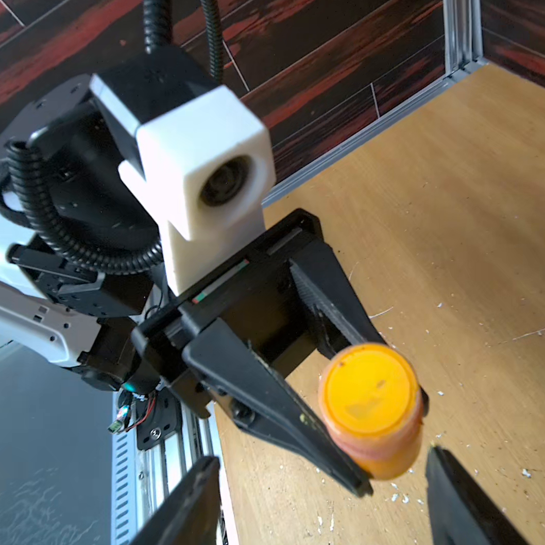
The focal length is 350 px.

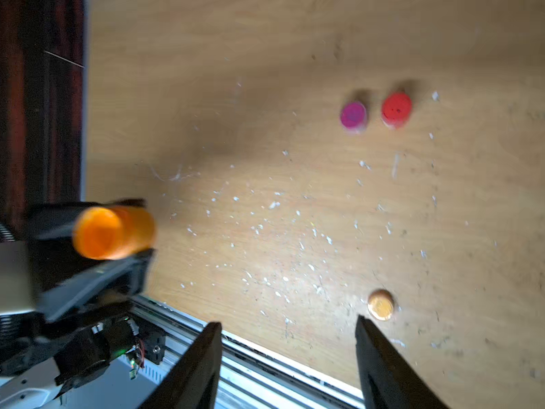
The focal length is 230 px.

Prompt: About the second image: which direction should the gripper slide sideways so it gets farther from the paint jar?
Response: Right

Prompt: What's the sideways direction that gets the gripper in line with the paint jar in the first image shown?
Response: Right

